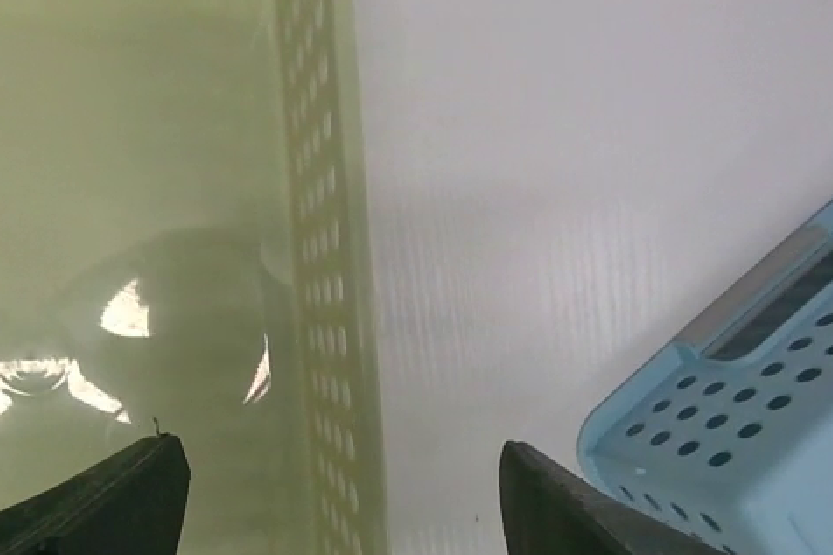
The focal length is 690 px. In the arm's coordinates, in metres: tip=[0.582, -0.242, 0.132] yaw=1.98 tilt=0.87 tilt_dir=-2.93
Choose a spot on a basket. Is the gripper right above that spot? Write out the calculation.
Basket: pixel (755, 436)
Going straight down, the gripper lands at: (286, 403)
Offset right in the image ≈ 0.148 m
Offset up in the image ≈ -0.008 m
Image right, in the arm's axes = (cos(yaw), sin(yaw)) = (cos(1.98), sin(1.98)) = (-0.398, 0.917)
Image up, in the arm's axes = (-sin(yaw), cos(yaw)) = (-0.917, -0.398)
Move = offset right × image right + offset up × image up = 0.148 × (-0.398, 0.917) + (-0.008) × (-0.917, -0.398) = (-0.052, 0.139) m
Goal = tip + move = (0.582, -0.242) + (-0.052, 0.139) = (0.530, -0.103) m
Distance to move = √((-0.052)² + 0.139²) = 0.148 m
Lined up (within 0.02 m)? 0.148 ≥ 0.02, so no
